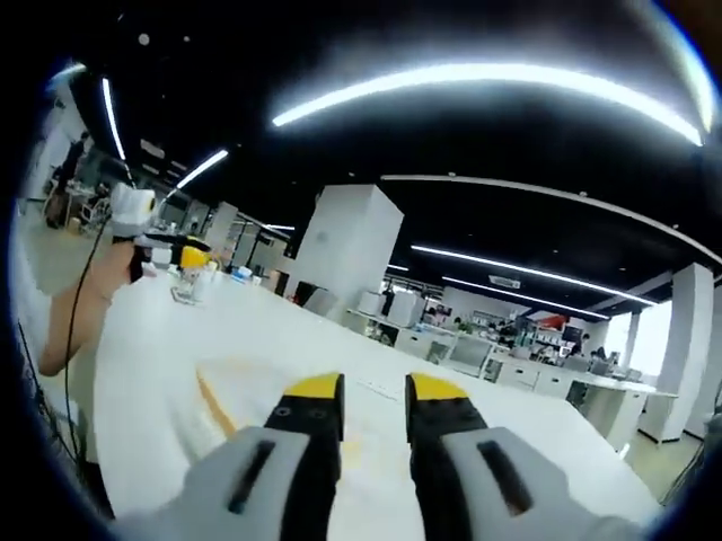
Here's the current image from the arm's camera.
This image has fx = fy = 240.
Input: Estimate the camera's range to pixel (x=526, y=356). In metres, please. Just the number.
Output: 2.513
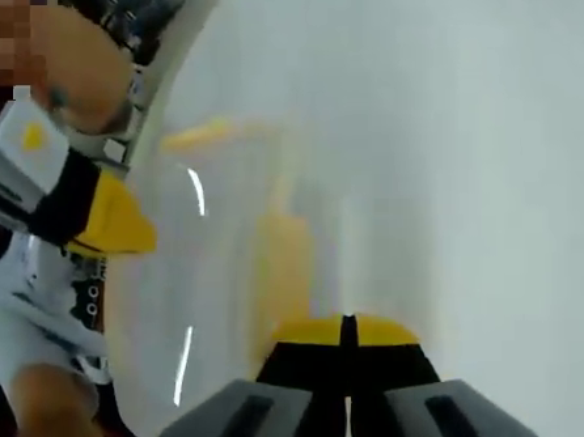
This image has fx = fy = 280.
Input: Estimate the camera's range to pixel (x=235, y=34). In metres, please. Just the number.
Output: 0.319
